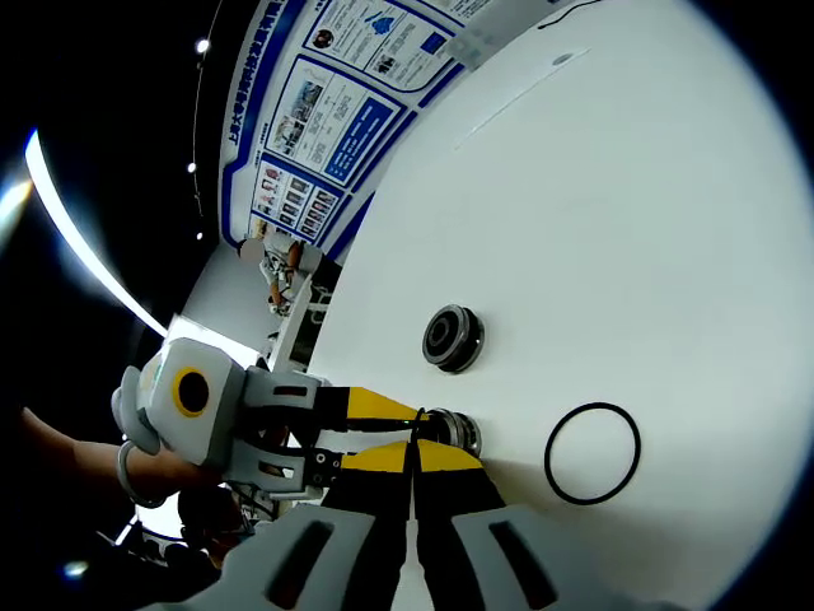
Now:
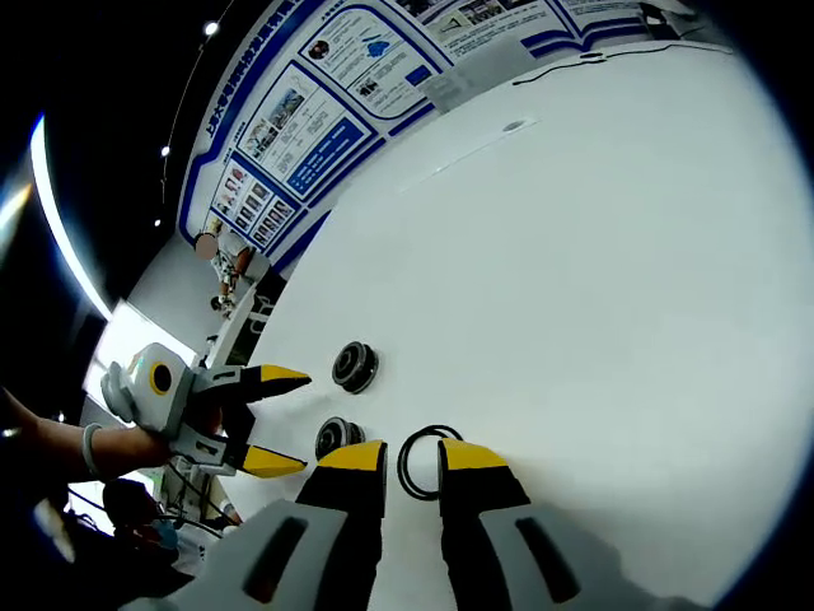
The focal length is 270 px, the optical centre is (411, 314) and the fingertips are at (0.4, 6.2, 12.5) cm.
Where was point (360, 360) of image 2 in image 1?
[462, 328]
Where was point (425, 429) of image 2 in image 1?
[575, 410]
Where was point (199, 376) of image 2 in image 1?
[253, 379]
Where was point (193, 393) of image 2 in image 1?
[245, 407]
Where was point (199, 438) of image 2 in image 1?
[262, 457]
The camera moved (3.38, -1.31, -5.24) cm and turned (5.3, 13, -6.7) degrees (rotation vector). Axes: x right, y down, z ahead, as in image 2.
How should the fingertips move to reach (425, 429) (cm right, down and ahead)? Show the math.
Same point in image 1: (575, 410)
Lens distortion: too large to triangulate
Estimated depth ≈ 15.5 cm
Right of the camera ≈ 0.8 cm
Down from the camera ≈ 7.1 cm
From the fingertips = (right, down, depth) - fingertips = (0.8, 7.1, 15.5) - (0.4, 6.2, 12.5) = (0.4, 0.9, 3.0) cm
Between the fingers? no
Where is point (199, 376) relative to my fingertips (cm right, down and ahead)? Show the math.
Same point in image 1: (253, 379)
Lens distortion: too large to triangulate
Estimated depth ≈ 20.1 cm
Right of the camera ≈ -21.2 cm
Down from the camera ≈ 6.1 cm
From the fingertips = (right, down, depth) - fingertips = (-21.2, 6.1, 20.1) - (0.4, 6.2, 12.5) = (-21.6, -0.1, 7.6) cm
Between the fingers? no
